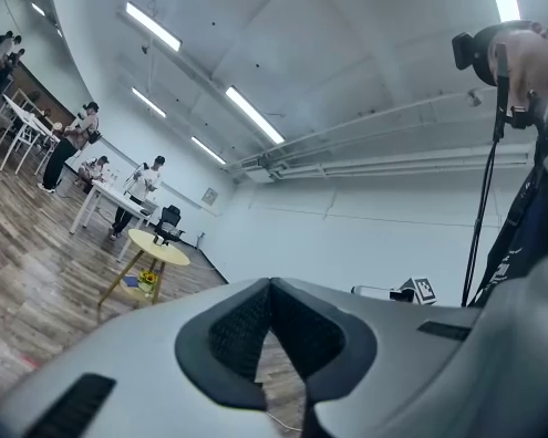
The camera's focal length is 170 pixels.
The surface at [403, 155] and the surface at [238, 155] differ in depth, and the closer of them is the surface at [403, 155].
The range from the camera to the surface at [207, 235] is 6.46m.
Between the surface at [238, 155] and the surface at [241, 190], the distance is 1.42m.
The z-distance from the camera to the surface at [167, 101] is 3.76m.
Seen from the camera, the surface at [241, 190] lies further off than the surface at [415, 257] by about 4.46m.
The surface at [360, 154] is at a depth of 3.12m.
